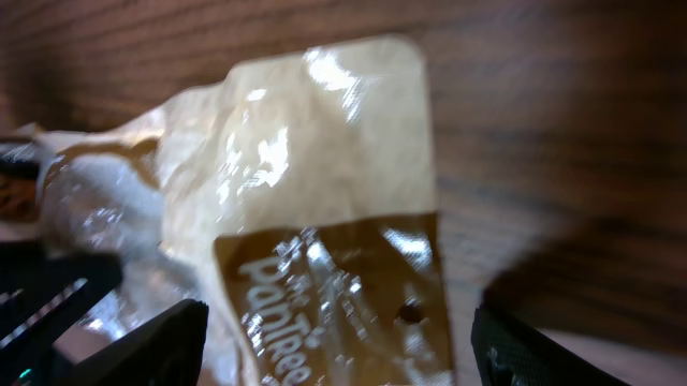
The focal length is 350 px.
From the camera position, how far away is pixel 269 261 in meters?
0.099

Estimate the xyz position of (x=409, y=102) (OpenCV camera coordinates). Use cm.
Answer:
(1.6, -2.1, 8.1)

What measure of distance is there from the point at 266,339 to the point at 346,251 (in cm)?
3.9

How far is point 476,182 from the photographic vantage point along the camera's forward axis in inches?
3.24

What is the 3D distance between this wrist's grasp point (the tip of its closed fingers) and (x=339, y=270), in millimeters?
13

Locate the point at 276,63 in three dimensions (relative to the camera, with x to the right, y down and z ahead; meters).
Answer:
(-0.017, -0.035, 0.094)

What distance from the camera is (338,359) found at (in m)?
0.105

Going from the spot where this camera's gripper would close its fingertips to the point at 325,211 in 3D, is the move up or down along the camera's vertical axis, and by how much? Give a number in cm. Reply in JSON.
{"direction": "up", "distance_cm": 2.9}

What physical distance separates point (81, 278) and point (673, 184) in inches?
8.01

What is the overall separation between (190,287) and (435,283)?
98 millimetres

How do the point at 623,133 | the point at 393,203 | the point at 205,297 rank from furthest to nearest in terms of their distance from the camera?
the point at 205,297 → the point at 393,203 → the point at 623,133

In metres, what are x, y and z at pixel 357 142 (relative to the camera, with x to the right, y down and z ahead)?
(0.004, -0.012, 0.087)

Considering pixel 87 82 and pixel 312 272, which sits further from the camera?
pixel 87 82

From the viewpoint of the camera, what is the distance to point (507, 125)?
0.241ft

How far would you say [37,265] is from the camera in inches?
5.80

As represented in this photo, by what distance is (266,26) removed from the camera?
0.093m

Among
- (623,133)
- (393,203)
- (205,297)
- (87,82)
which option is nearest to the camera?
(623,133)

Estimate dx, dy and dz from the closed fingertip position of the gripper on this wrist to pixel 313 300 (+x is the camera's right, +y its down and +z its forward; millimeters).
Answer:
(-7, -3, 6)

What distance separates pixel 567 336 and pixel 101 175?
0.561 ft

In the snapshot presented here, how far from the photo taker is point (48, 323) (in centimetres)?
14.5

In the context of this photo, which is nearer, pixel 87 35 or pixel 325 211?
pixel 325 211

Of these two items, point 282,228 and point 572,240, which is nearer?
point 572,240

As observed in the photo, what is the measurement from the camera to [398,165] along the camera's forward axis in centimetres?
8.7

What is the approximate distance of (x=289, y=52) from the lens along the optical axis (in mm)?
93

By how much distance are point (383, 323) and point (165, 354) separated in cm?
5.6

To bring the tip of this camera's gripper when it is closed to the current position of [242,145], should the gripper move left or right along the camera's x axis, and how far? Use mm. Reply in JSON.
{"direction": "left", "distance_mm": 27}

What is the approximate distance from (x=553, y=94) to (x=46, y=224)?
206 millimetres
